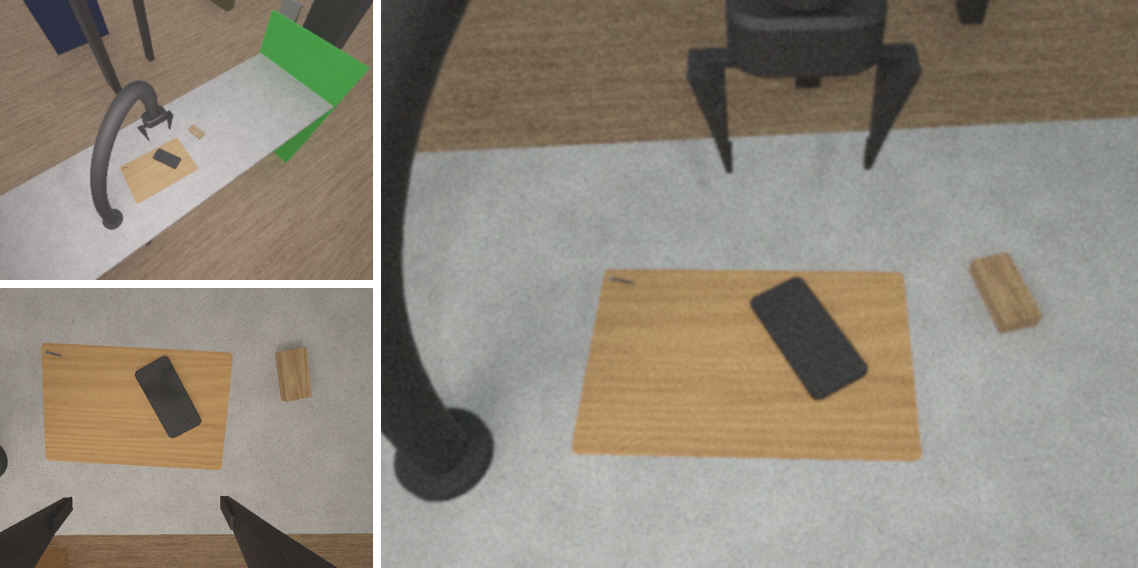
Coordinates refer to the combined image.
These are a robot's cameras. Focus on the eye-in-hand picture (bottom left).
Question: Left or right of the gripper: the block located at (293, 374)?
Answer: Right, no doubt.

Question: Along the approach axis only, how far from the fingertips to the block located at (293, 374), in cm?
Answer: 26.5 cm more.

